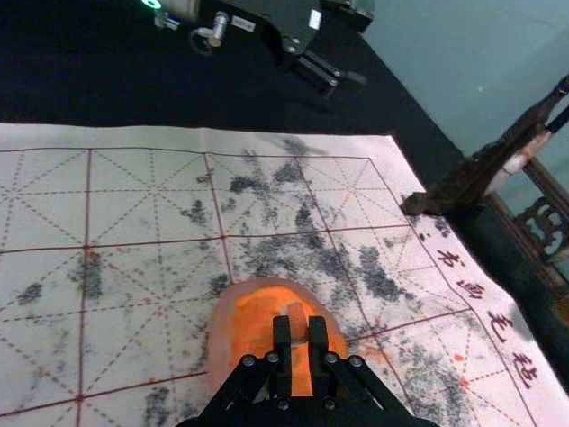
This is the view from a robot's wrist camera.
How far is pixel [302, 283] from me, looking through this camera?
11.1 inches
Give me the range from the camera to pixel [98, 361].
8.1 inches
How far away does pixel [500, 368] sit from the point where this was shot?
10.8 inches
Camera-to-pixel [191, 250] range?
10.7 inches
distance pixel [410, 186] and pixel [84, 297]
13.3 inches
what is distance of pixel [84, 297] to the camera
8.9 inches
